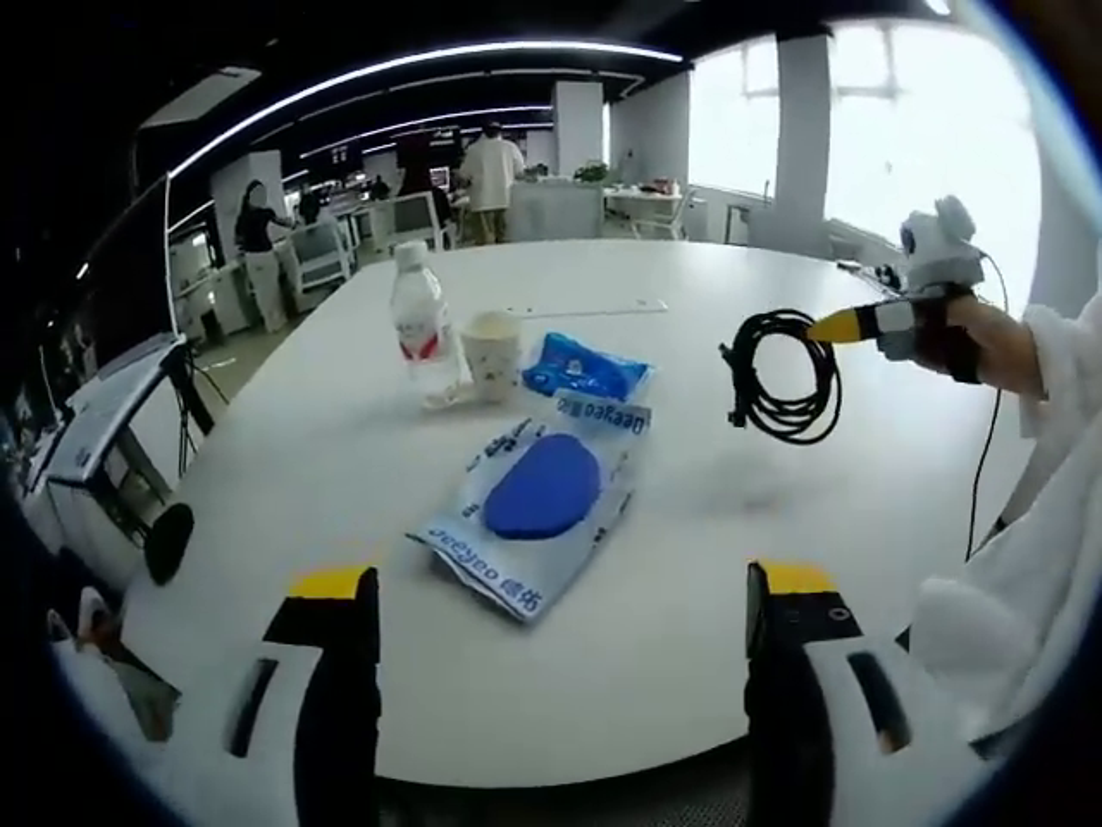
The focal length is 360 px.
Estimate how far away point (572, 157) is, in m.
4.666
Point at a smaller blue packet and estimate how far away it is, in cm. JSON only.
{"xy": [586, 367], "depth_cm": 41.0}
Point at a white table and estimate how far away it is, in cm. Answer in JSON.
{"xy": [724, 517], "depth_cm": 26.3}
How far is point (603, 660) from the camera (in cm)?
18.2
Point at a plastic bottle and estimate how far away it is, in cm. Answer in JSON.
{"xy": [419, 321], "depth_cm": 31.7}
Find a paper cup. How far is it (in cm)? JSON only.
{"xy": [493, 348], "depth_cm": 34.1}
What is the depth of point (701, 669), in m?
0.170
